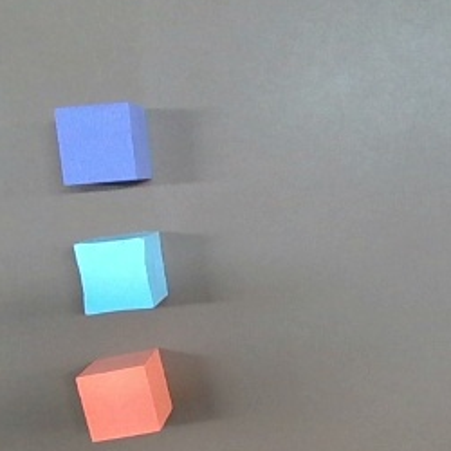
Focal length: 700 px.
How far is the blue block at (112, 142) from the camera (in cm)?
56.2
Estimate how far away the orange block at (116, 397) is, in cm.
61.8
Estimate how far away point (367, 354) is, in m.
0.640
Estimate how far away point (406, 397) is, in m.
0.648
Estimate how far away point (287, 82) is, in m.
0.590
